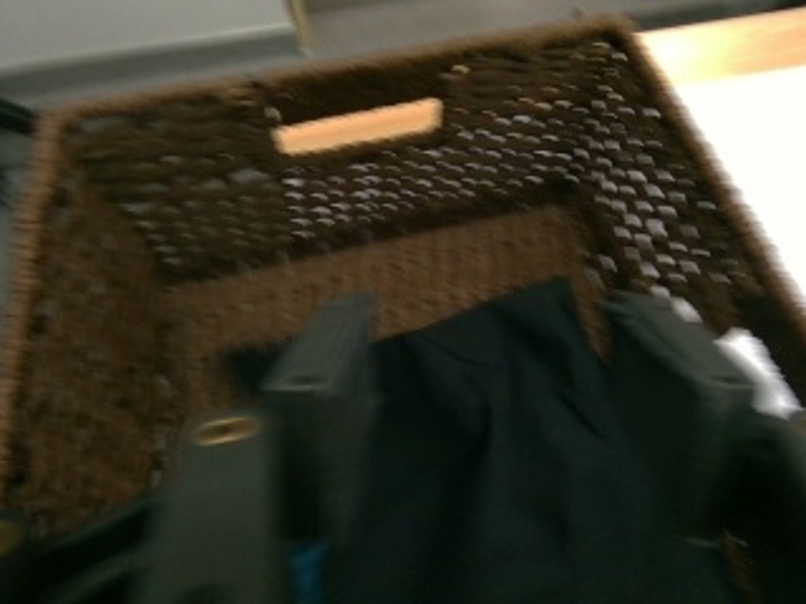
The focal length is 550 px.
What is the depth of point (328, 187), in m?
0.30
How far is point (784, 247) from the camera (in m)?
0.34
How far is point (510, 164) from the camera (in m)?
0.32
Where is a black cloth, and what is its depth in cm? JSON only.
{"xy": [512, 517], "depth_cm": 24.9}
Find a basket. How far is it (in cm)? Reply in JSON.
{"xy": [197, 232], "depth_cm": 29.5}
